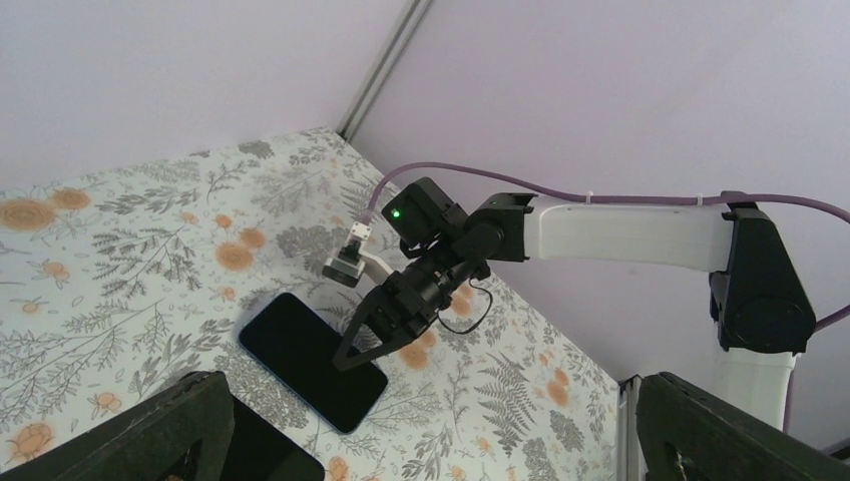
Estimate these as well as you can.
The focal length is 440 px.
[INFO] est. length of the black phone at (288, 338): 14.9cm
